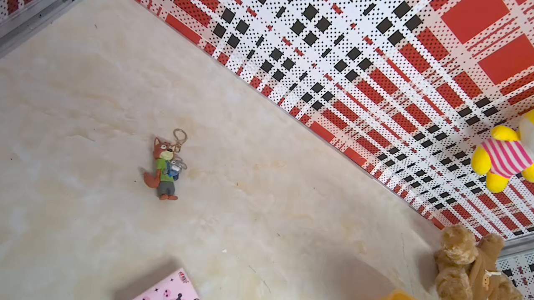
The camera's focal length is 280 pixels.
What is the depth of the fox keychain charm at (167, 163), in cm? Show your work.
Actual size ~ 4.0 cm
Endpoints: (154, 160), (185, 168)
Size in pixels = sqrt((185 - 154)**2 + (168 - 160)**2) = 32 px
Depth = focal length * actual size / size in pixels = 280 * 4.0 / 32 = 35.0 cm
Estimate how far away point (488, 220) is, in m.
0.822
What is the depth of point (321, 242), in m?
0.508
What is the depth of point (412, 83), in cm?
56.0
